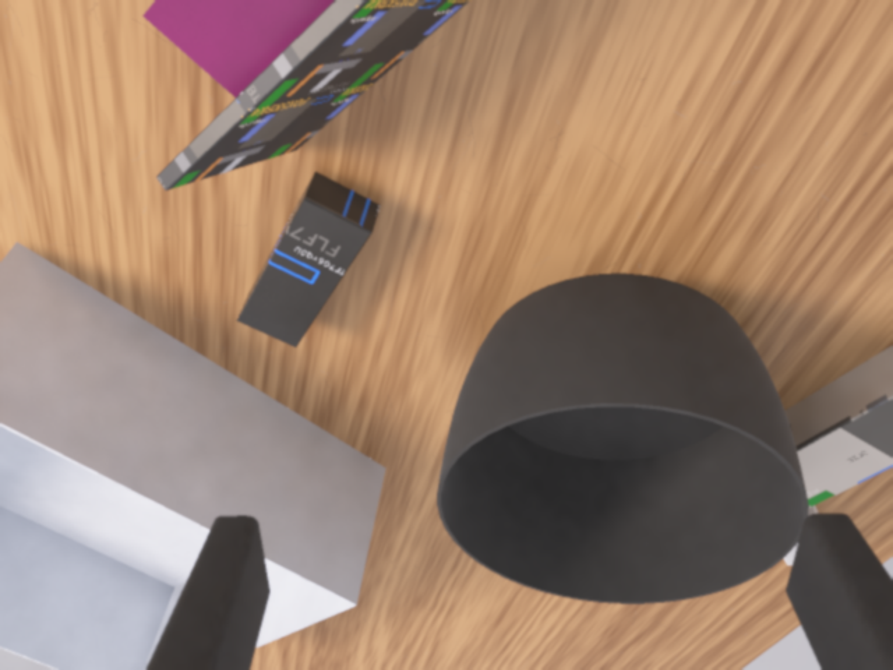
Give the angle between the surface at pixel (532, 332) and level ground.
82°.
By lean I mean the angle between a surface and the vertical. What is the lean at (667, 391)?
0°.
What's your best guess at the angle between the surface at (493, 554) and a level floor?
90°.
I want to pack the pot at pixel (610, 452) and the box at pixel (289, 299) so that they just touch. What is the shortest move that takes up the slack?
3.2 inches.
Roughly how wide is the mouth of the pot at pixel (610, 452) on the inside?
6.8 inches.
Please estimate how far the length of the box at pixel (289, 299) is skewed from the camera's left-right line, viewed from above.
61°.
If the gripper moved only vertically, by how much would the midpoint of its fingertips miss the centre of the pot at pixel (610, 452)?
9.5 inches.
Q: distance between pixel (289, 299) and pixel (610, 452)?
8.8 inches.
